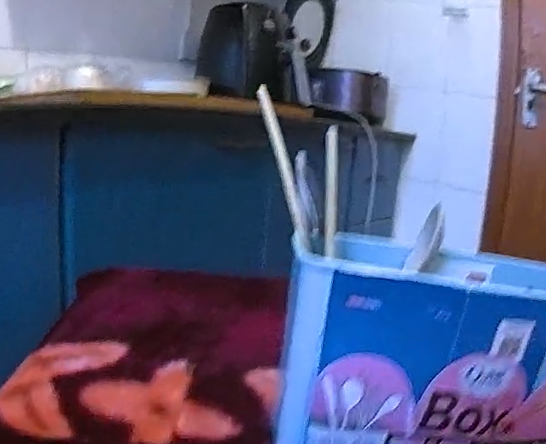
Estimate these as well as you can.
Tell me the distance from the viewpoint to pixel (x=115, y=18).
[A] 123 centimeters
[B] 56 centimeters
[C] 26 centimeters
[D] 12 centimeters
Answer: A
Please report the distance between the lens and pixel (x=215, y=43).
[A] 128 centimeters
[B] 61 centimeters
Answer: A
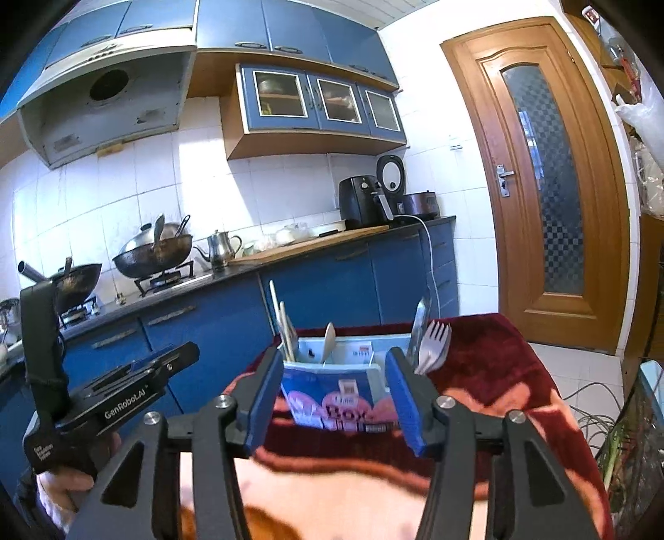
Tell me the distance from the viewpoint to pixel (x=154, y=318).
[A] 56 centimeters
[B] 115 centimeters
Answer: A
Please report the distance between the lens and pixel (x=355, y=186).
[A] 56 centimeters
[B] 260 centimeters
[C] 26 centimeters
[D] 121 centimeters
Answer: D
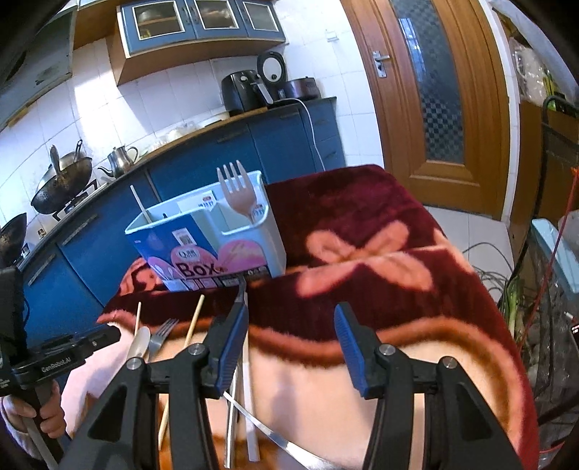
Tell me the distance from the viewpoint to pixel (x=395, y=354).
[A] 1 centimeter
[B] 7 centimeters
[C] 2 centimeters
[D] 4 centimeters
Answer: B
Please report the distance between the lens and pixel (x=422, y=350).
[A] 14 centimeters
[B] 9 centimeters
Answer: A
